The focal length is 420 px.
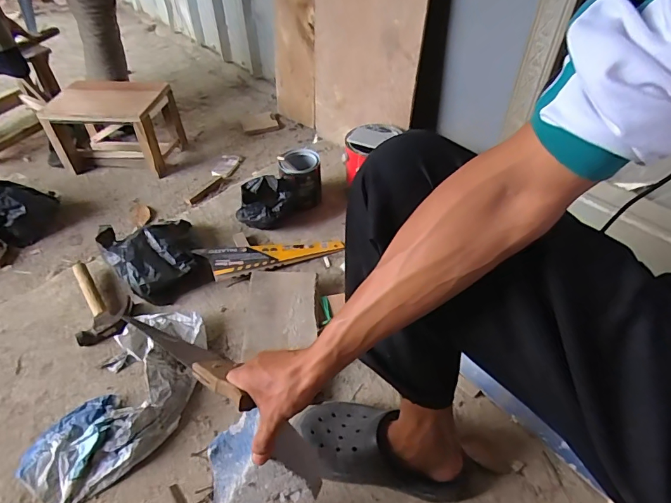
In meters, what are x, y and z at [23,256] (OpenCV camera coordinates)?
(-0.820, 0.014, 1.067)

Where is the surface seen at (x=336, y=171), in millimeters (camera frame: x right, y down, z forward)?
(2, -234, 1230)

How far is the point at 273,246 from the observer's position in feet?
3.270

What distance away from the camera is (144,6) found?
7.455ft

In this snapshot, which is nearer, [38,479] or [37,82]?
[38,479]

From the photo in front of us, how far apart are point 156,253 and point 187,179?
0.439 metres

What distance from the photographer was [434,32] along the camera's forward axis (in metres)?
0.993

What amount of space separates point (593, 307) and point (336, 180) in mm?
876

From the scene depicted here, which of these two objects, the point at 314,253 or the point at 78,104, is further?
the point at 78,104

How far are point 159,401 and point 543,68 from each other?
958mm

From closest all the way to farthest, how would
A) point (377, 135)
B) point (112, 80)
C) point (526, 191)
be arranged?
point (526, 191) < point (377, 135) < point (112, 80)

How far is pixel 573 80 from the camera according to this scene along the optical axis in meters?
0.278

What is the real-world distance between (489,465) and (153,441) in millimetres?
545

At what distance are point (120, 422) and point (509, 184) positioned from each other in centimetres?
68.5

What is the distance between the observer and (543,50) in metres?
0.830

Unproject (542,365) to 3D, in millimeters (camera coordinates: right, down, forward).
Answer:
(197, 109, 411)

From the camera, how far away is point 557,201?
1.040 feet

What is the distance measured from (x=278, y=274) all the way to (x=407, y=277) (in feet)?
1.902

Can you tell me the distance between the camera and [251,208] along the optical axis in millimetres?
992

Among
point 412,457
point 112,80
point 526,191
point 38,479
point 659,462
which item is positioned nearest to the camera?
point 526,191

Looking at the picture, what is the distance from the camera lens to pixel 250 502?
497 millimetres

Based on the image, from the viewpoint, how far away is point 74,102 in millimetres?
1159
